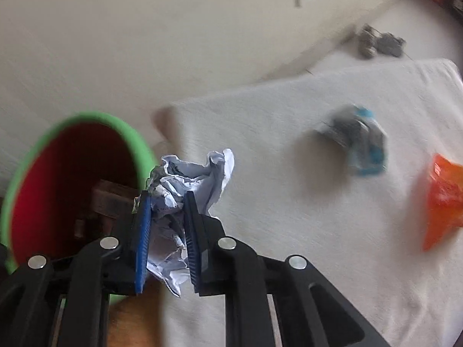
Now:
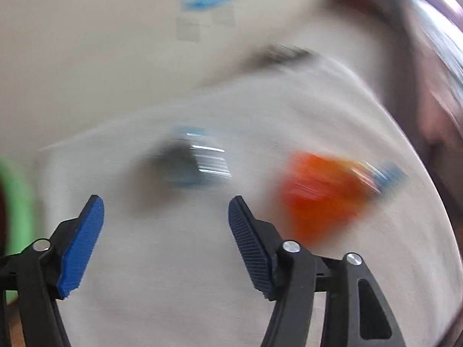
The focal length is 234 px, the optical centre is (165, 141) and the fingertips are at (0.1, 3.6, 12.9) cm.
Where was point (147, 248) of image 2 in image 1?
[319, 242]
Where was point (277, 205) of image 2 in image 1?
[416, 203]
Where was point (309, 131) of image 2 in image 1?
[434, 129]
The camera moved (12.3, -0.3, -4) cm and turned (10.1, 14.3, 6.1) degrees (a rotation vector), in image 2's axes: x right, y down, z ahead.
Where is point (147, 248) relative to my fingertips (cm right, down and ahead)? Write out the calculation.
Same point in image 1: (319, 242)
Lens distortion: too large to triangulate
Estimated depth ≈ 22.3 cm
Right of the camera ≈ -1.8 cm
Down from the camera ≈ 11.0 cm
Offset = (right, down, depth) − fingertips = (-1.8, 11.0, 22.3) − (0.1, 3.6, 12.9) = (-1.9, 7.4, 9.4) cm
Between the fingers? no
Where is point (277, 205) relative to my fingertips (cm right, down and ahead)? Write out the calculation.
Same point in image 1: (416, 203)
Lens distortion: too large to triangulate
Estimated depth ≈ 22.3 cm
Right of the camera ≈ 12.0 cm
Down from the camera ≈ 6.9 cm
Offset = (right, down, depth) − fingertips = (12.0, 6.9, 22.3) − (0.1, 3.6, 12.9) = (11.9, 3.3, 9.4) cm
Between the fingers? no
